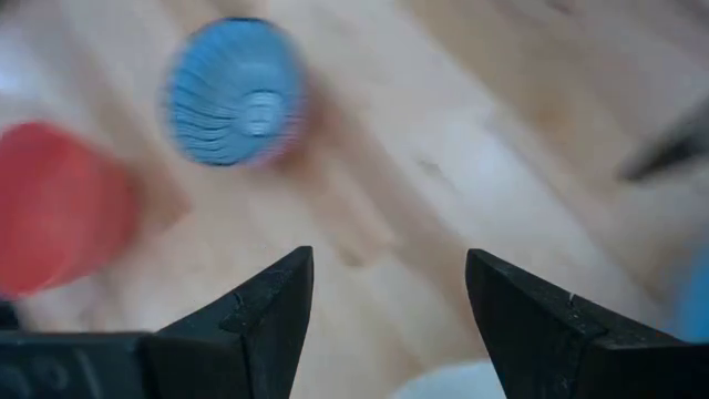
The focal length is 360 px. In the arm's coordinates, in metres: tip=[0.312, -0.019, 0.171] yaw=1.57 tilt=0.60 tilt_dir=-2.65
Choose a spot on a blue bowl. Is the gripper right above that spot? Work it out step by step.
Blue bowl: at (235, 90)
Going straight down, the gripper lands at: (442, 262)
Gap right in the image ≈ -0.173 m
Gap up in the image ≈ 0.149 m
Image right, in the arm's axes = (cos(yaw), sin(yaw)) = (cos(1.57), sin(1.57)) = (0.001, 1.000)
Image up, in the arm's axes = (-sin(yaw), cos(yaw)) = (-1.000, 0.001)
Move = gap right × image right + gap up × image up = -0.173 × (0.001, 1.000) + 0.149 × (-1.000, 0.001) = (-0.149, -0.173) m
Goal = tip + move = (0.312, -0.019) + (-0.149, -0.173) = (0.163, -0.192) m
Length of the move = √((-0.149)² + (-0.173)²) = 0.228 m
Lined up (within 0.02 m)? 0.228 ≥ 0.02, so no
